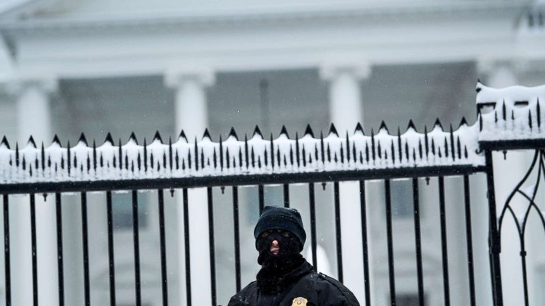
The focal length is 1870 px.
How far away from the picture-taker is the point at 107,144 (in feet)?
32.3

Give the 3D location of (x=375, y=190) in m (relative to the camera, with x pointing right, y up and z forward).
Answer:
(2.75, -1.00, 49.81)

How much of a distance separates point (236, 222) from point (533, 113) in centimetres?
173

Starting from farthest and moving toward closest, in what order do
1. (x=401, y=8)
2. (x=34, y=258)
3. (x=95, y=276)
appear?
(x=95, y=276)
(x=401, y=8)
(x=34, y=258)

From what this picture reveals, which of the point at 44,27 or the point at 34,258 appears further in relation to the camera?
the point at 44,27

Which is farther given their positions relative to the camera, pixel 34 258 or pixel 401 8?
pixel 401 8

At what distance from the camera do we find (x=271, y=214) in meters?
7.78

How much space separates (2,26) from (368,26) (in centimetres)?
778

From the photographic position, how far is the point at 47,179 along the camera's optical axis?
9.84m

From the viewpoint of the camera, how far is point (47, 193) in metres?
9.85

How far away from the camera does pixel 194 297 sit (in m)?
36.2

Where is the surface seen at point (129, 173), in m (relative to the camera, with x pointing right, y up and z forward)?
(-0.75, -0.11, 9.76)

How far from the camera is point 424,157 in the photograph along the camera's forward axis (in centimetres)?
990

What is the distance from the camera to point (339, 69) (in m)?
40.4

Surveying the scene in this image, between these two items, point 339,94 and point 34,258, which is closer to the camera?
point 34,258

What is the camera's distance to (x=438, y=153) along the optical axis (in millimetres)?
9936

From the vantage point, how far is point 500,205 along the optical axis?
38.4 metres

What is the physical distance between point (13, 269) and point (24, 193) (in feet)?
123

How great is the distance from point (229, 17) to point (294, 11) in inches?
54.9

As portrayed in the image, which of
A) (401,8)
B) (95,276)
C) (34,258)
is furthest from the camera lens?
(95,276)

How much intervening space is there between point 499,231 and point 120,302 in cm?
3694

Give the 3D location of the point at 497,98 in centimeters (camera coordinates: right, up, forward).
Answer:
(120, 29, 1001)

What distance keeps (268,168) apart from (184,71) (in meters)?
30.9
